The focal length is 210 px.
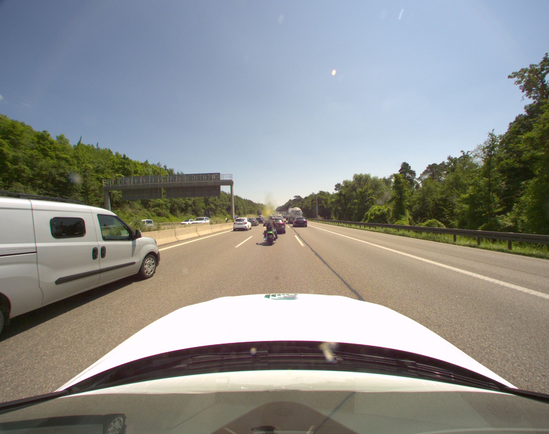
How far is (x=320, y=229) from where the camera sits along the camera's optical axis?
74.6 ft

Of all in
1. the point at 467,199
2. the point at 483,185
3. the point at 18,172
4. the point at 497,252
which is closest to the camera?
the point at 497,252

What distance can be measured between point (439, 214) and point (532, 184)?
23183 millimetres

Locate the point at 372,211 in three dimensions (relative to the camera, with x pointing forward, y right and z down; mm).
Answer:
(39037, 17887, -868)

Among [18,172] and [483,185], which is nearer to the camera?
[483,185]

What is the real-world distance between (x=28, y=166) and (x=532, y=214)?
57.5 m

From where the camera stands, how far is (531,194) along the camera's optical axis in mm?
15610

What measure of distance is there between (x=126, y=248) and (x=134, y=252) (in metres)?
0.24

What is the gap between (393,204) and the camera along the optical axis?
131ft

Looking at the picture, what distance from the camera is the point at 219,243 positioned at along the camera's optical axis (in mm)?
12319

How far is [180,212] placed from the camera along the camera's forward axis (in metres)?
75.2

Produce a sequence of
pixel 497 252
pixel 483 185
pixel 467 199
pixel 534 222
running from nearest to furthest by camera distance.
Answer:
1. pixel 497 252
2. pixel 534 222
3. pixel 483 185
4. pixel 467 199

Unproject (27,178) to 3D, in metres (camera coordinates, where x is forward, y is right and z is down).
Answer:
(28.70, -35.10, -5.09)

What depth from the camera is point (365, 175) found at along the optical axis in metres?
53.9

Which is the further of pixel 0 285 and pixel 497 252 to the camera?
pixel 497 252

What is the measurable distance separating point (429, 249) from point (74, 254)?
37.2ft

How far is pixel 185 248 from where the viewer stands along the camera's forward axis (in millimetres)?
10372

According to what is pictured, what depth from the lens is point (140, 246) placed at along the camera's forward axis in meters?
4.95

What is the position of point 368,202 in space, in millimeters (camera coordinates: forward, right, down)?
(45566, 20019, -2814)

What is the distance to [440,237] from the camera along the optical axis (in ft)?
38.6

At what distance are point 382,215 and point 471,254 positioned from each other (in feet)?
101

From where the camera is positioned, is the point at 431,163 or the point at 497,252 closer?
the point at 497,252

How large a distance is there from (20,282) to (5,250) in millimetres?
454
